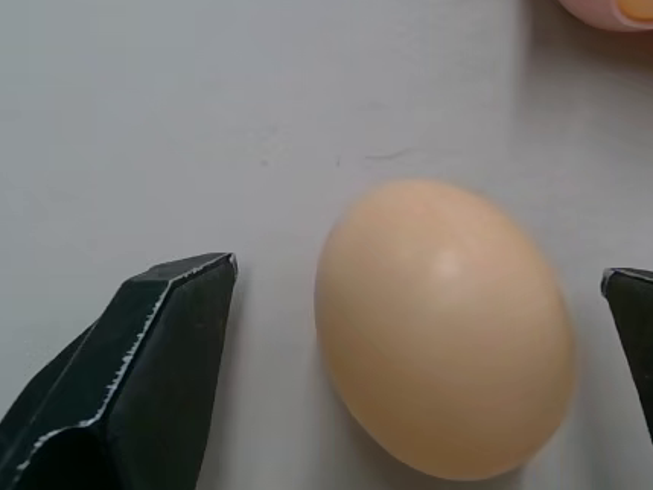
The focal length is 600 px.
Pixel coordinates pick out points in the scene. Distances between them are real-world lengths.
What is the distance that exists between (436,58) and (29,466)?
0.354ft

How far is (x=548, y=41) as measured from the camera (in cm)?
12.9

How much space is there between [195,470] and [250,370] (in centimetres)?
3.0

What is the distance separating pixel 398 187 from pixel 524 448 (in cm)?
4.3

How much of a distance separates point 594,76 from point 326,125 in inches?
2.36

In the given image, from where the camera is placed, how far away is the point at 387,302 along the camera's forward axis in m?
0.084

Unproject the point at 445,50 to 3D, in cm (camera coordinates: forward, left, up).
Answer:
(13.0, -2.6, 4.3)

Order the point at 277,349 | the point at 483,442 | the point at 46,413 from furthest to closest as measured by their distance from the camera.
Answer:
1. the point at 277,349
2. the point at 483,442
3. the point at 46,413

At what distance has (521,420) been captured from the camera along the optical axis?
0.082 m

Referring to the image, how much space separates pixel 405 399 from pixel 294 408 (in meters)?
0.031

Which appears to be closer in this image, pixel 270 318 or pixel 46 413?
pixel 46 413

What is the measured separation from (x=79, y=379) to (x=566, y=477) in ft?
0.253

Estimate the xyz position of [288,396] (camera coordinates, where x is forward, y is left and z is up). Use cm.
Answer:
(10.7, 0.7, -2.7)

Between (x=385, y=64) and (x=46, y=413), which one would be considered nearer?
(x=46, y=413)

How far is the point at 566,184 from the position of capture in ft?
0.395

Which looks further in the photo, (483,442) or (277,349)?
(277,349)

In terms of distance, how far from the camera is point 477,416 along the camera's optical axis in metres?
0.080

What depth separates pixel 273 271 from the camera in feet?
0.378

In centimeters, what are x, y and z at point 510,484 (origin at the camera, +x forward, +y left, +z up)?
(9.8, -3.1, -4.0)

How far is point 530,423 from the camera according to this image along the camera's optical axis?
82 mm

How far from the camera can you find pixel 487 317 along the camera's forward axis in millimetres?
80

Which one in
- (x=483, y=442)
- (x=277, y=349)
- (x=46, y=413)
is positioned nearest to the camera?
(x=46, y=413)

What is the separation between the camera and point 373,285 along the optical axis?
8.6 cm
